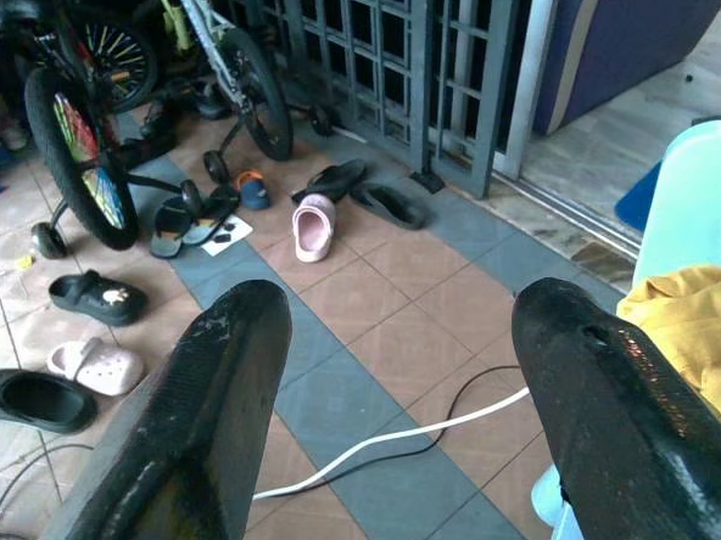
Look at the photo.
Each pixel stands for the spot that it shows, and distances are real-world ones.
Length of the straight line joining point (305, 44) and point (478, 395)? about 118 centimetres
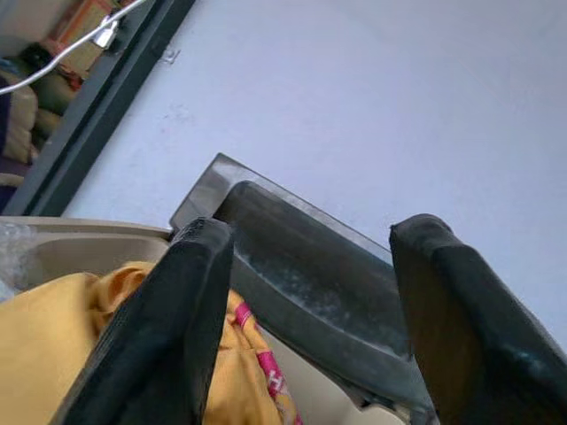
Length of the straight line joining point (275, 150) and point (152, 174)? about 27 centimetres
